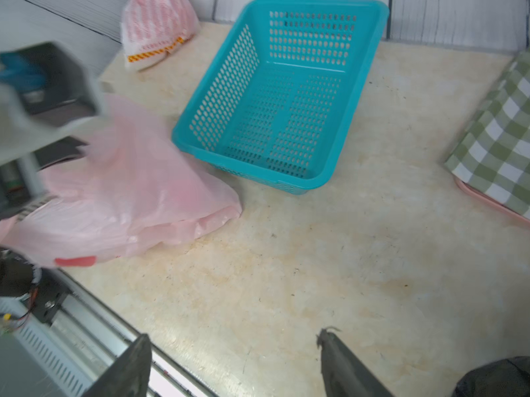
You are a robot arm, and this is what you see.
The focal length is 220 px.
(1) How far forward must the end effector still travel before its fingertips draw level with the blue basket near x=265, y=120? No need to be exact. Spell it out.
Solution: Forty-one centimetres.
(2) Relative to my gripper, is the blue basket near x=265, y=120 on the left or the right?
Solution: Right.
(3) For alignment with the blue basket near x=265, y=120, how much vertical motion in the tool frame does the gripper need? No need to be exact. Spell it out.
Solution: Up: four centimetres.
